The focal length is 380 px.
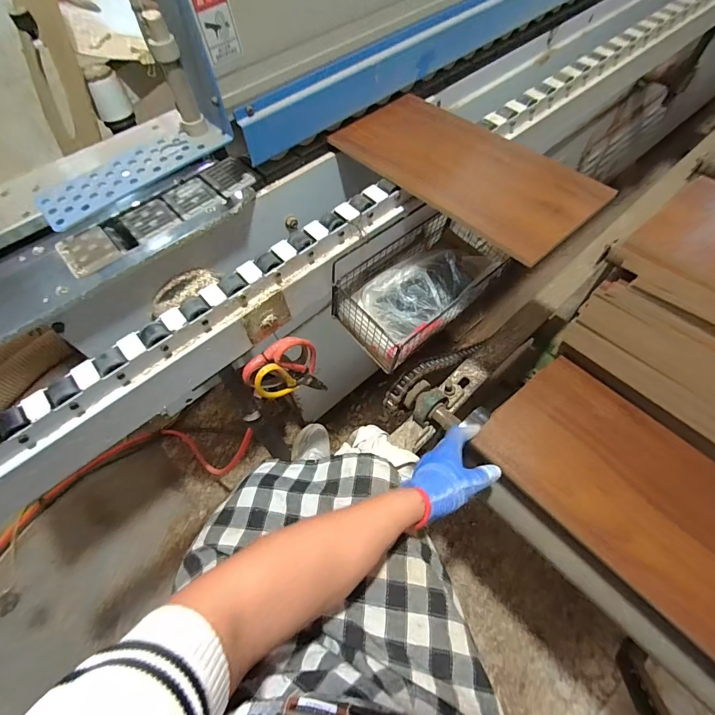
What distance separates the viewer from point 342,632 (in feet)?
1.283

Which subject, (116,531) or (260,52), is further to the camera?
(116,531)

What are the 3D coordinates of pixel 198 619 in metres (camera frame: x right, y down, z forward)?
(-0.109, 0.180, 0.263)

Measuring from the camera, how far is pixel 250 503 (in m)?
0.507

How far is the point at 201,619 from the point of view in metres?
0.263

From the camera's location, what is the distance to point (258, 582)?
0.295 meters

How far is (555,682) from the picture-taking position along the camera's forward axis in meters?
0.958

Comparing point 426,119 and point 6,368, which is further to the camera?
point 6,368

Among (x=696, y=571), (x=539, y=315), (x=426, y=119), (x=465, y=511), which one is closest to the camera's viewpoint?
(x=696, y=571)

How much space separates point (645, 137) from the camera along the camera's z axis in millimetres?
1566

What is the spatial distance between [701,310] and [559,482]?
0.810 ft

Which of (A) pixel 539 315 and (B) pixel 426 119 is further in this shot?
(A) pixel 539 315

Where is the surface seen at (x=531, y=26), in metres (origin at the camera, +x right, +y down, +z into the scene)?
(0.327, -0.625, 0.724)

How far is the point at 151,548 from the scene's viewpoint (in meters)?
1.141

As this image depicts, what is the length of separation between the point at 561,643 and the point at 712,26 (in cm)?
164.4

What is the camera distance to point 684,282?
1.390 ft

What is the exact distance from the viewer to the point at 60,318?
449mm

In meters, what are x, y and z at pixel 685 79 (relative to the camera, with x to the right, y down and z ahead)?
(0.951, -0.806, 1.113)

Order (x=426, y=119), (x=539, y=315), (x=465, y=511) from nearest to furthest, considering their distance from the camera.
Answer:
(x=426, y=119) < (x=539, y=315) < (x=465, y=511)

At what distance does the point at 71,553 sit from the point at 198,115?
125.6 cm

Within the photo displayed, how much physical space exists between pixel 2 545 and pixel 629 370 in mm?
1649

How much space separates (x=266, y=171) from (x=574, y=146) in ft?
3.542

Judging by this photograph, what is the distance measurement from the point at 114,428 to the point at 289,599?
27.6 centimetres
